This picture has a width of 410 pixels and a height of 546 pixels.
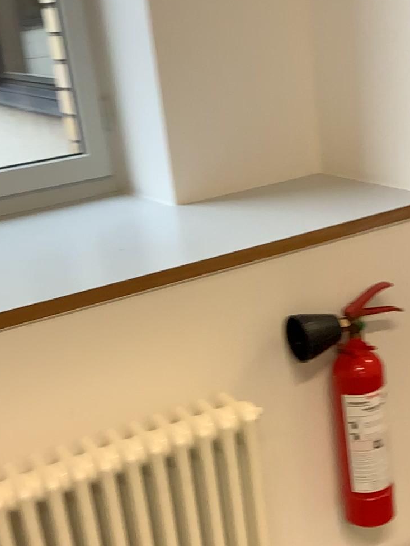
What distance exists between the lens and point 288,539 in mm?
1907

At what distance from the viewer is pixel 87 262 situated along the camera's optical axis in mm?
1713

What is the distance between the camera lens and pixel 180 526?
5.27ft

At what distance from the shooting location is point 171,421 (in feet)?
5.20

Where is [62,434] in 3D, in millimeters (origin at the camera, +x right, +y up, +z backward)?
(-259, -294, -1611)

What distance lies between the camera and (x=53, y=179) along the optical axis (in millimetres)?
2272

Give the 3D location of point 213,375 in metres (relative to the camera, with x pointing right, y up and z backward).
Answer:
(0.02, -0.20, -1.73)

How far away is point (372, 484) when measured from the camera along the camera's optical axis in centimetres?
184

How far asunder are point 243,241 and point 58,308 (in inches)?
15.3

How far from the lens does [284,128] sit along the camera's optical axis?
2209 mm

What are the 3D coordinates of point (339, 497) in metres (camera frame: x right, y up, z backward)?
(0.29, -0.49, -1.89)

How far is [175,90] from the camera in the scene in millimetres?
2062

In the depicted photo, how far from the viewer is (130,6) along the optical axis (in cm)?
214
